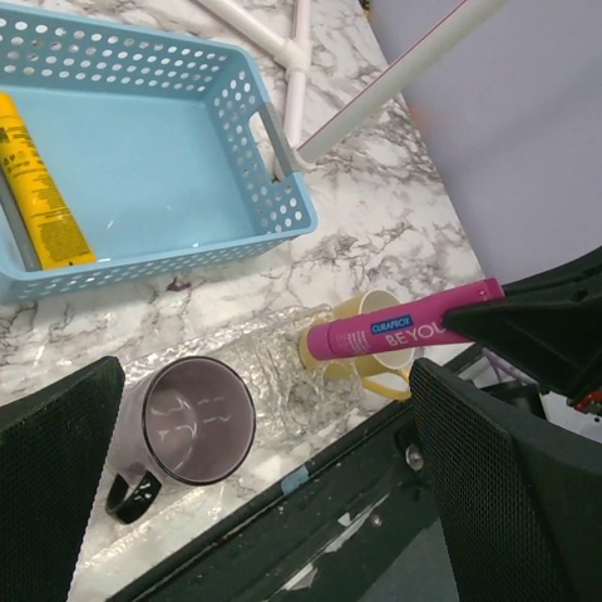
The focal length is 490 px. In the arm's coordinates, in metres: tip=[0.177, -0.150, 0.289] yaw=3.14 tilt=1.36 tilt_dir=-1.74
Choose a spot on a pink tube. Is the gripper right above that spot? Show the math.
Pink tube: at (410, 325)
Where the gripper would land: (44, 462)
Gap right in the image ≈ 0.161 m
Gap up in the image ≈ 0.077 m
Image right, in the arm's axes = (cos(yaw), sin(yaw)) = (cos(3.14), sin(3.14)) = (-1.000, 0.002)
Image up, in the arm's axes = (-sin(yaw), cos(yaw)) = (-0.002, -1.000)
Move = gap right · image right + gap up · image up = 0.161 · (-1.000, 0.002) + 0.077 · (-0.002, -1.000) = (-0.161, -0.077) m
New position = tip + move = (0.177, -0.150) + (-0.161, -0.077) = (0.016, -0.227) m
Distance to move = √((-0.161)² + (-0.077)²) = 0.178 m
Lined up (within 0.02 m)? 0.178 ≥ 0.02, so no
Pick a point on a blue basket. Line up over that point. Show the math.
Blue basket: at (137, 113)
Where the gripper would land: (44, 462)
Gap right in the image ≈ 0.021 m
Gap up in the image ≈ 0.343 m
Image right, in the arm's axes = (cos(yaw), sin(yaw)) = (cos(3.14), sin(3.14)) = (-1.000, 0.002)
Image up, in the arm's axes = (-sin(yaw), cos(yaw)) = (-0.002, -1.000)
Move = gap right · image right + gap up · image up = 0.021 · (-1.000, 0.002) + 0.343 · (-0.002, -1.000) = (-0.022, -0.343) m
New position = tip + move = (0.177, -0.150) + (-0.022, -0.343) = (0.155, -0.493) m
Distance to move = √((-0.022)² + (-0.343)²) = 0.344 m
Lined up already (within 0.02 m)? 0.344 ≥ 0.02, so no
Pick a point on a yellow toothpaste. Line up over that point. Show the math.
Yellow toothpaste: at (55, 235)
Where the gripper would land: (44, 462)
Gap right in the image ≈ -0.028 m, after correcting for the viewing angle (in raw pixels, the point is right of the landing spot)
Gap up in the image ≈ 0.172 m
Image right, in the arm's axes = (cos(yaw), sin(yaw)) = (cos(3.14), sin(3.14)) = (-1.000, 0.002)
Image up, in the arm's axes = (-sin(yaw), cos(yaw)) = (-0.002, -1.000)
Move = gap right · image right + gap up · image up = -0.028 · (-1.000, 0.002) + 0.172 · (-0.002, -1.000) = (0.028, -0.172) m
New position = tip + move = (0.177, -0.150) + (0.028, -0.172) = (0.205, -0.322) m
Distance to move = √(0.028² + (-0.172)²) = 0.174 m
Lined up already (within 0.02 m)? 0.174 ≥ 0.02, so no
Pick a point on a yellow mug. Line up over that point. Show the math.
Yellow mug: at (390, 363)
Where the gripper would land: (44, 462)
Gap right in the image ≈ 0.270 m
Gap up in the image ≈ 0.101 m
Image right, in the arm's axes = (cos(yaw), sin(yaw)) = (cos(3.14), sin(3.14)) = (-1.000, 0.002)
Image up, in the arm's axes = (-sin(yaw), cos(yaw)) = (-0.002, -1.000)
Move = gap right · image right + gap up · image up = 0.270 · (-1.000, 0.002) + 0.101 · (-0.002, -1.000) = (-0.270, -0.100) m
New position = tip + move = (0.177, -0.150) + (-0.270, -0.100) = (-0.093, -0.250) m
Distance to move = √((-0.270)² + (-0.100)²) = 0.288 m
Lined up already (within 0.02 m)? 0.288 ≥ 0.02, so no
